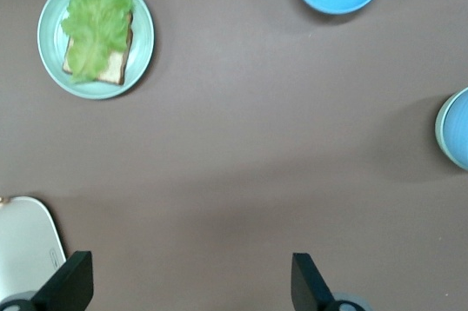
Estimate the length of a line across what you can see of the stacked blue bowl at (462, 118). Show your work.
Real span ≈ 11.5 cm
Edge pixels: (462, 89), (462, 168)
Span in pixels = 168 - 89 = 79 px
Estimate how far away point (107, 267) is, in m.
0.618
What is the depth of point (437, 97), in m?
0.533
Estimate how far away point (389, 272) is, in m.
0.565
